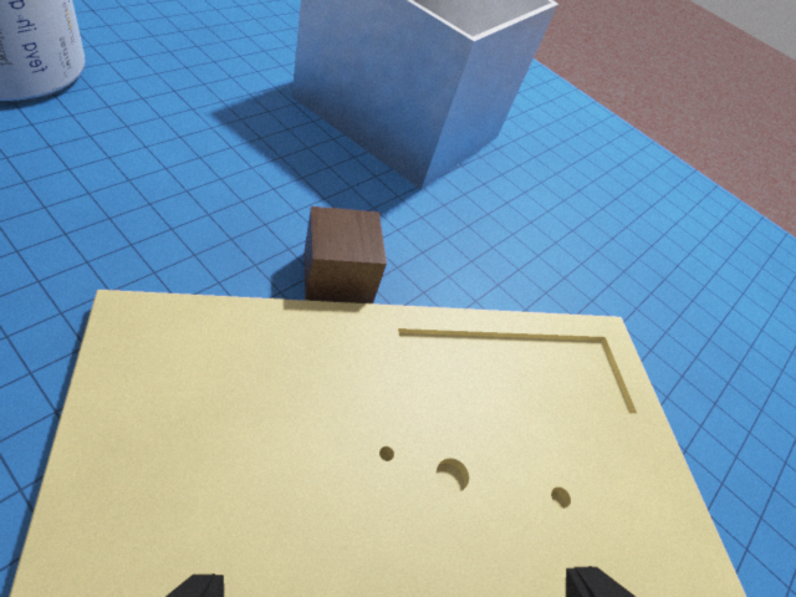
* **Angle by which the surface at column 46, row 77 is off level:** 90 degrees
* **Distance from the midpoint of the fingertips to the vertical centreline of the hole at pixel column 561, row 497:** 7.3 centimeters
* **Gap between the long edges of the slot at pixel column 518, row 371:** 3.3 centimeters
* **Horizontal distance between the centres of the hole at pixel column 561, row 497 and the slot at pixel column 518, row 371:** 4.5 centimeters
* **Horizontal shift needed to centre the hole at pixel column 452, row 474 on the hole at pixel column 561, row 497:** 3.6 centimeters
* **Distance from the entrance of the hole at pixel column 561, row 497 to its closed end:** 0.4 centimeters
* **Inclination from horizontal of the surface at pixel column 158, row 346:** 0 degrees
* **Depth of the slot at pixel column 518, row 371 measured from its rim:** 0.3 centimeters
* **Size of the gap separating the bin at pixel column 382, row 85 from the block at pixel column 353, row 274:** 5.6 centimeters
